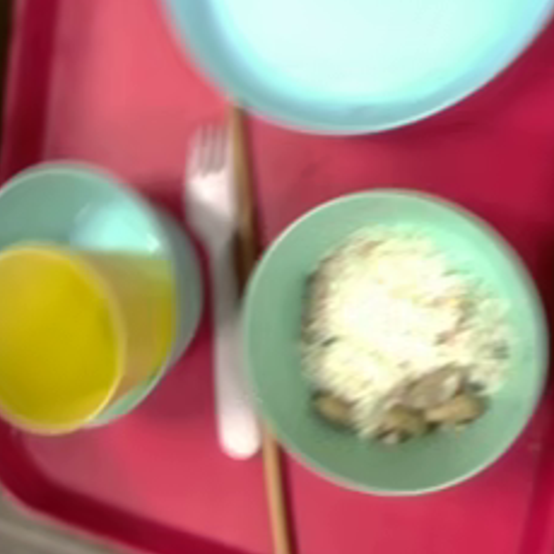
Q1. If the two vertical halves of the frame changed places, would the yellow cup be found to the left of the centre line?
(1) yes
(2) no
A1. 2

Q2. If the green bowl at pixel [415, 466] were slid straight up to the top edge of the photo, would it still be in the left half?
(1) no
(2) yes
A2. 1

